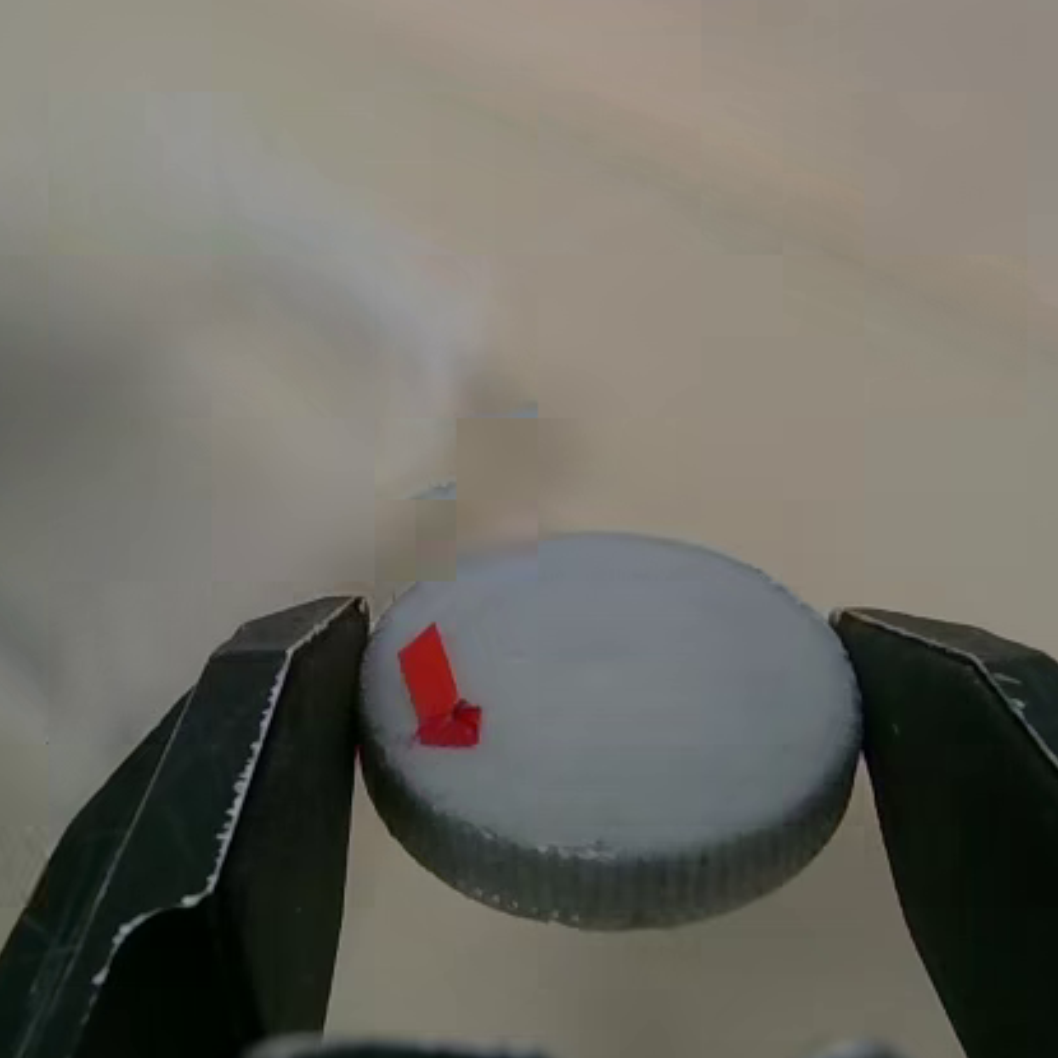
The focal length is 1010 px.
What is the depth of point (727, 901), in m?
0.077
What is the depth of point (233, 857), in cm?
6.1
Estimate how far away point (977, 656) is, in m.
0.077
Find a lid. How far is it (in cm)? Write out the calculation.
Position in the image: (608, 717)
Endpoints: (363, 731), (860, 731)
Apparent size = 860 - 363 = 497 px
Real size ≈ 4.3 cm
Distance = focal length · real size / apparent size = 1010 · 4.3 / 497 = 8.7 cm
